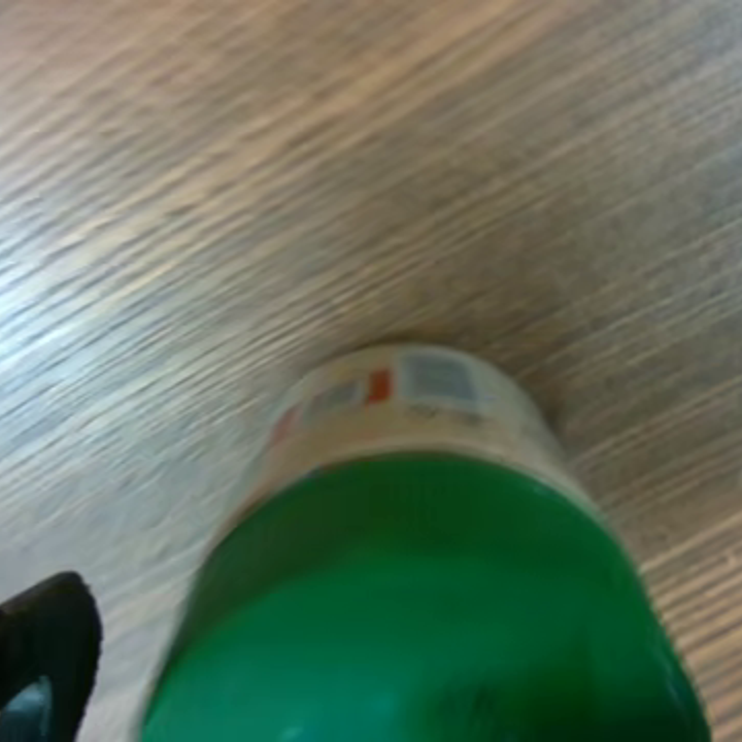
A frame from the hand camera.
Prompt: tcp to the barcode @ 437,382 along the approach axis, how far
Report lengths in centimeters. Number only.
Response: 3.7

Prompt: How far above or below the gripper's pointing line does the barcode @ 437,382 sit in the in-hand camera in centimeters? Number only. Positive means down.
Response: -1.8

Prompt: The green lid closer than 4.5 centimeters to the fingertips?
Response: yes

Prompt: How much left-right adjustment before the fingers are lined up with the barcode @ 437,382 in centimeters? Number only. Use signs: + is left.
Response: -0.1

